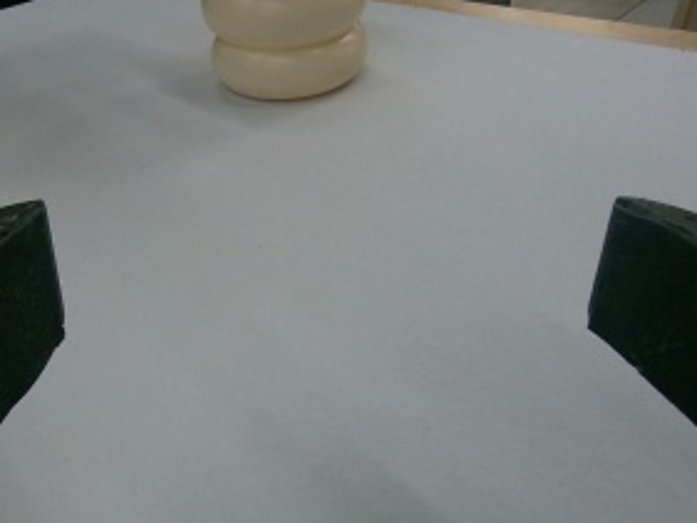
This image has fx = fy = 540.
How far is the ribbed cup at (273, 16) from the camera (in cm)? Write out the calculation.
Actual size ≈ 9.3 cm
Edge pixels: (204, 16), (360, 16)
Size in the image = 360 - 204 = 156 px
Depth = focal length * actual size / size in the image = 540 * 9.3 / 156 = 32.2 cm
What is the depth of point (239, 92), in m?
0.34
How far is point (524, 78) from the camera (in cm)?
33.3
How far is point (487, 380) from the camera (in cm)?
16.4
